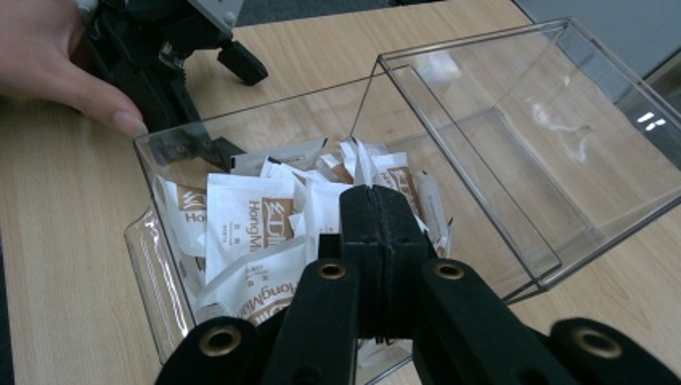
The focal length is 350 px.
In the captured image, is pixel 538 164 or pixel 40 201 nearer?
pixel 40 201

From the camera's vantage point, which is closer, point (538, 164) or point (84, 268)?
point (84, 268)

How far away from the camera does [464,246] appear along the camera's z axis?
205 mm

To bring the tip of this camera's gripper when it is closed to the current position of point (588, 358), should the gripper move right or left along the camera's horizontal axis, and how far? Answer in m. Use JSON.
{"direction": "right", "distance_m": 0.029}

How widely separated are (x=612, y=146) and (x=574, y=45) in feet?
0.291

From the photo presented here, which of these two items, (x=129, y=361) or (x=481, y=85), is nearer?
(x=129, y=361)

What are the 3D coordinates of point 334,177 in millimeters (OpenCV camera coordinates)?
(-3, -11, 231)

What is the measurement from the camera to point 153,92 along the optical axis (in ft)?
0.678

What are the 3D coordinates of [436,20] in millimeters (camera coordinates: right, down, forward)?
(121, -217, 433)

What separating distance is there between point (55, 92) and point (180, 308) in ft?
0.503

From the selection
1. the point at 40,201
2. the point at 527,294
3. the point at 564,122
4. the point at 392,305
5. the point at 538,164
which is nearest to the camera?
the point at 392,305

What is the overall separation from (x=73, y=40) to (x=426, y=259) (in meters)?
0.244

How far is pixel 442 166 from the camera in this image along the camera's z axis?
0.701 feet

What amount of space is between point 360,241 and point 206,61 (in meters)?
0.307

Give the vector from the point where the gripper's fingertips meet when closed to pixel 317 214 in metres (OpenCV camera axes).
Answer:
(-0.022, 0.004, 0.088)

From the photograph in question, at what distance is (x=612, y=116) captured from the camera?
0.905ft

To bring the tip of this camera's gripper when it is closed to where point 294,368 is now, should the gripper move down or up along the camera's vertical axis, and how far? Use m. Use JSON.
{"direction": "down", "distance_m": 0.017}

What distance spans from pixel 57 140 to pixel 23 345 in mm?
146

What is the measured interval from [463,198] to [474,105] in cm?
20.8

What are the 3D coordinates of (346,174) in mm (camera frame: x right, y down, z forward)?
(5, -13, 234)

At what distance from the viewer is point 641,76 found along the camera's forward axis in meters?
1.220

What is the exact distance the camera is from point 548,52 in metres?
0.300

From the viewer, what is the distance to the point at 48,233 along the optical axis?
23.1cm

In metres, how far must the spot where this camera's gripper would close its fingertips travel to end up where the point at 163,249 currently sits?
0.091

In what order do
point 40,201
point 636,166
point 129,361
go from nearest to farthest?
1. point 129,361
2. point 40,201
3. point 636,166

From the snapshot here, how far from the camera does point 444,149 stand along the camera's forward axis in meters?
0.184

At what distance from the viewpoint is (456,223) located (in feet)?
0.680
